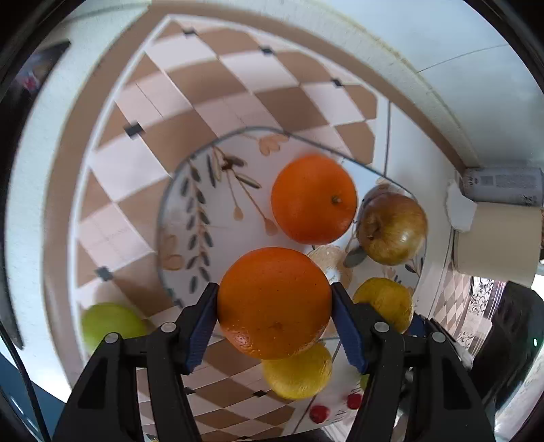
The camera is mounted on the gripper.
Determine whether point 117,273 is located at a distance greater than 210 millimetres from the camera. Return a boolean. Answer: False
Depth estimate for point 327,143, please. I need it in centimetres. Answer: Depth: 18.1 centimetres.
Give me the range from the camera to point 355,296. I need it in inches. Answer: The depth is 6.5 inches.
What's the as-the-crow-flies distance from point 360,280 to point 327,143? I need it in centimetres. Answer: Somewhere around 14.1 centimetres.
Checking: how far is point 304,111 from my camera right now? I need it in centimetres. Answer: About 17.0 centimetres from the camera.
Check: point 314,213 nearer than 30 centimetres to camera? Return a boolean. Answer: True
